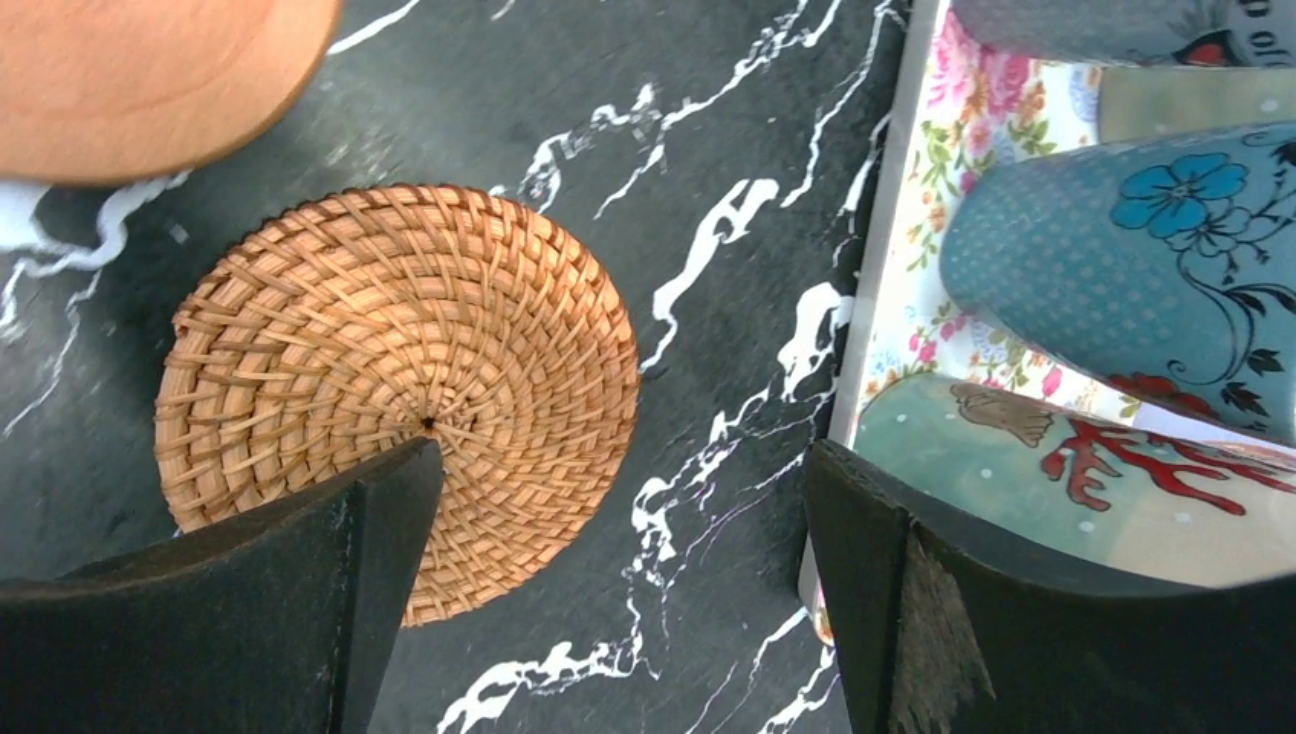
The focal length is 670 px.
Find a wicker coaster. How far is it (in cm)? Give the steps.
Position in the image: (411, 312)
Edge pixels: (189, 298), (612, 479)
Size in the image = √((612 - 189)² + (479 - 298)²) = 460 px
True size ≈ 9.7 cm
Distance = focal length × true size / size in the image = 670 × 9.7 / 460 = 14.1 cm
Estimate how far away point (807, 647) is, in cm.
26.8
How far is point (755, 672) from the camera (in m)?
0.254
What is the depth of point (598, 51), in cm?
15.2
